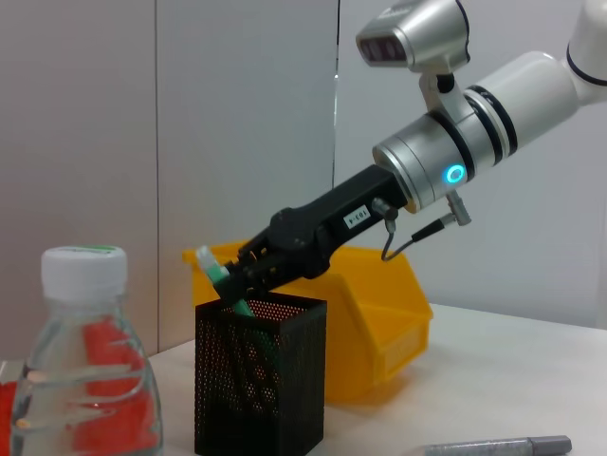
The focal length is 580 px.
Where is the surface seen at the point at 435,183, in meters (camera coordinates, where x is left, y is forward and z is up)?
(-0.093, 0.390, 0.031)

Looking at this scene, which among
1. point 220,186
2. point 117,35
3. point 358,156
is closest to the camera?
point 117,35

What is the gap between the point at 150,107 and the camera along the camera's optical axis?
1.935 feet

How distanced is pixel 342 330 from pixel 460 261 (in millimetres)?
431

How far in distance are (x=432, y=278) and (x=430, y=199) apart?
0.520 meters

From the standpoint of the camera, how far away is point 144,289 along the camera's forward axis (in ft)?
1.989

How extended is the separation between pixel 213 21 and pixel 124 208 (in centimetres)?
24.5

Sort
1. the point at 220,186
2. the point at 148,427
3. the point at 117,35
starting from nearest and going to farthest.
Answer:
the point at 148,427, the point at 117,35, the point at 220,186

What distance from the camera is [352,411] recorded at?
499 mm

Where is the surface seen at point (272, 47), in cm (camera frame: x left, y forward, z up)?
(3.2, 76.3, 24.0)

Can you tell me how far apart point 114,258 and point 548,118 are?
303 mm

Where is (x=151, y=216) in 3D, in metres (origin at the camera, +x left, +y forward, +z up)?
(0.152, 0.605, 0.015)

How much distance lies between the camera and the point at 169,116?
614 millimetres

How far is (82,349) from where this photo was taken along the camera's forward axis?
0.223 meters

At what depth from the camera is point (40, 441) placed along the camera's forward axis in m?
0.219

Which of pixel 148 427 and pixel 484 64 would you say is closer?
pixel 148 427

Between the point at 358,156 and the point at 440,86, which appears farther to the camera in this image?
the point at 358,156

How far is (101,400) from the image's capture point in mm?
224

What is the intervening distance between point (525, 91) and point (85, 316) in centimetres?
30.8

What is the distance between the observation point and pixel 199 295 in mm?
573

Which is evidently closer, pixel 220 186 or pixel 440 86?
pixel 440 86

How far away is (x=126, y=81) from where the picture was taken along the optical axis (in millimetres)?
561

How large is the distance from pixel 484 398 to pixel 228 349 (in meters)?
0.269
